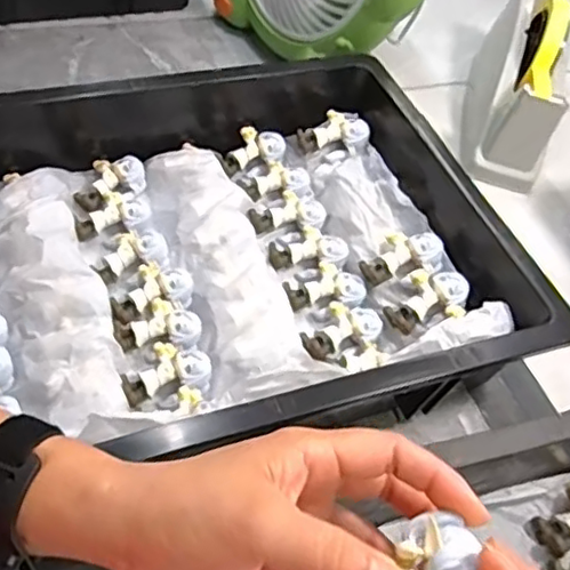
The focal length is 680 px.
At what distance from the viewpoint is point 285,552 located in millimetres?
236

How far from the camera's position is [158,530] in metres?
0.243

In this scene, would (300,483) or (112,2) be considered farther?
(112,2)

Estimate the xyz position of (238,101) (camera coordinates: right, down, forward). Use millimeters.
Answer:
(-46, -169, 619)

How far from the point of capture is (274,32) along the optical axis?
68.2 cm

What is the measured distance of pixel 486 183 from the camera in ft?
2.191

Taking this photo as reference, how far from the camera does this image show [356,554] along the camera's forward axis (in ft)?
0.806

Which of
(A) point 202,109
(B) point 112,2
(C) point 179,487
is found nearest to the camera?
(C) point 179,487

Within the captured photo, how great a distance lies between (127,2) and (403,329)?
0.474 meters

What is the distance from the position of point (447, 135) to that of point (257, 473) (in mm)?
543

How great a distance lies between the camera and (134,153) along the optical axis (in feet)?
1.815

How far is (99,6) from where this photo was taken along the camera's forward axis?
0.716 meters

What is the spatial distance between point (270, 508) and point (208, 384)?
9.20 inches

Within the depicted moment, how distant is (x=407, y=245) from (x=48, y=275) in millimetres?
269

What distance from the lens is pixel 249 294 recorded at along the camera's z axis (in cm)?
49.7

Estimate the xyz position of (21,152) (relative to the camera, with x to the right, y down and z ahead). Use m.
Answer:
(-0.220, -0.110, 0.536)

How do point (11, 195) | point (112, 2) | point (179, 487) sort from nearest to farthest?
point (179, 487), point (11, 195), point (112, 2)

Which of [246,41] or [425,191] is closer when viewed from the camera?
[425,191]

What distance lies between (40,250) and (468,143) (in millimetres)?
431

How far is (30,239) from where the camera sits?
466mm

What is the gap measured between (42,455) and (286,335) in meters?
0.244

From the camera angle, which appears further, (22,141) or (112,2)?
(112,2)

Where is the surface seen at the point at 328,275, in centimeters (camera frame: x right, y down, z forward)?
(3.0, -0.8, 53.0)
